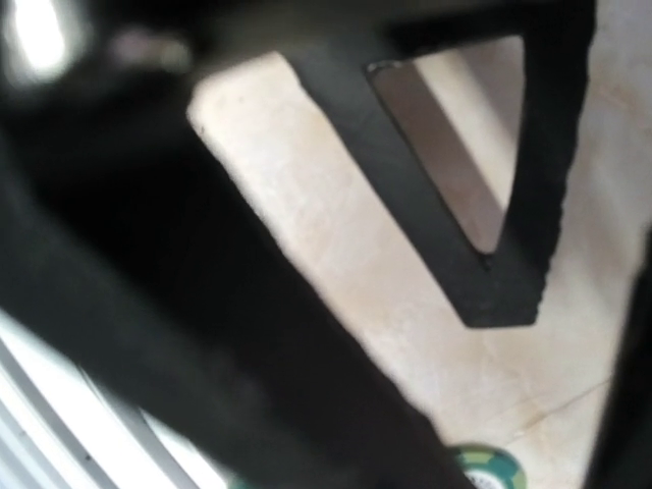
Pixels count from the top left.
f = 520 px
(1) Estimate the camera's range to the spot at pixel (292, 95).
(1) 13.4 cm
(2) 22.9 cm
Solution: 1
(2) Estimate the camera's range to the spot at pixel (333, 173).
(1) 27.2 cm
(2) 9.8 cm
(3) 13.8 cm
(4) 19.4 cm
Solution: 3
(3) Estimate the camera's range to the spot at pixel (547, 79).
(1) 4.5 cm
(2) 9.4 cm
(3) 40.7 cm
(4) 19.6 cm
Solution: 2
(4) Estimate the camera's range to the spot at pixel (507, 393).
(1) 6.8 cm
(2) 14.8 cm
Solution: 2
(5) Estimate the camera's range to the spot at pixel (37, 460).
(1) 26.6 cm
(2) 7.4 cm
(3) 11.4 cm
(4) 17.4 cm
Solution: 4
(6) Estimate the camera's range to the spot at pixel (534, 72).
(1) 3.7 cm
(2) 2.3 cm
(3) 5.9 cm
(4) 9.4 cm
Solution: 4
